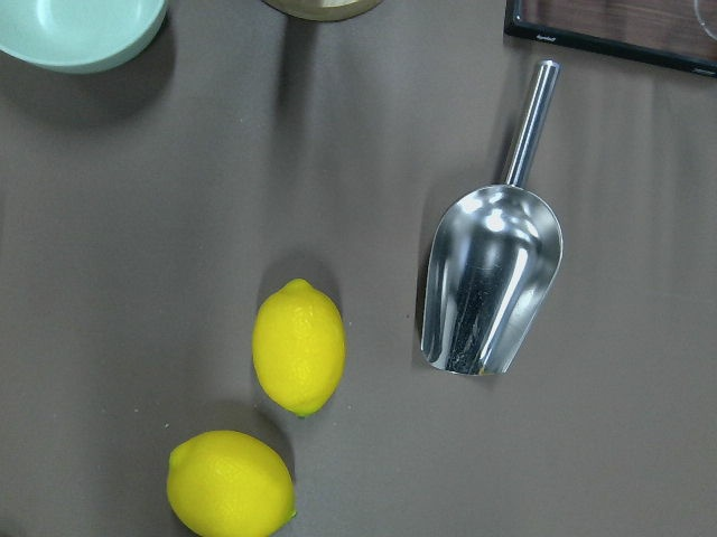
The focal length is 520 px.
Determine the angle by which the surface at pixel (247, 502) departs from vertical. 76°
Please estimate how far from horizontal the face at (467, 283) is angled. 8°
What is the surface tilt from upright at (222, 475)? 68°
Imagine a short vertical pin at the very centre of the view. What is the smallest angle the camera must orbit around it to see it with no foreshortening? 82°
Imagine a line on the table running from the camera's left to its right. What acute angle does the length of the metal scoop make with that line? 82°
